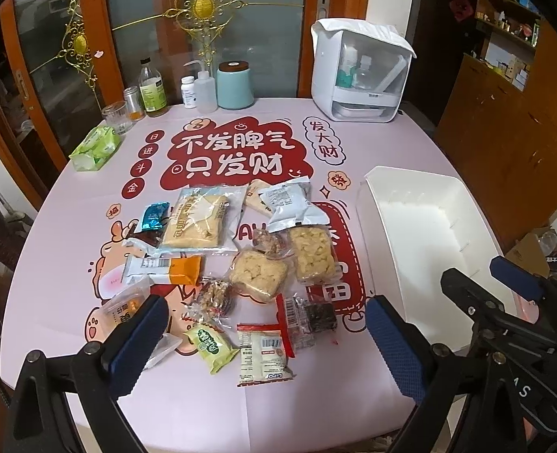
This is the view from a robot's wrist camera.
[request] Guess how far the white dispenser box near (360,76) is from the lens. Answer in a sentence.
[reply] That's 55.2cm.
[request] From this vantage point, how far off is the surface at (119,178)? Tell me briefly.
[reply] Depth: 47.0cm.
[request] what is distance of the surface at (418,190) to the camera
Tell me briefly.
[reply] Estimated at 43.3cm.
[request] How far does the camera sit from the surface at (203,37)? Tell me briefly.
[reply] 54.8cm from the camera.
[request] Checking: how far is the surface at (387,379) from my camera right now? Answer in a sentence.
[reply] That's 26.7cm.
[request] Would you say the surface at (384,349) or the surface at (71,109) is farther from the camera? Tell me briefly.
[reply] Probably the surface at (71,109).
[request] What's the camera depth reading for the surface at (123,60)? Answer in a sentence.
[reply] That's 53.9cm.
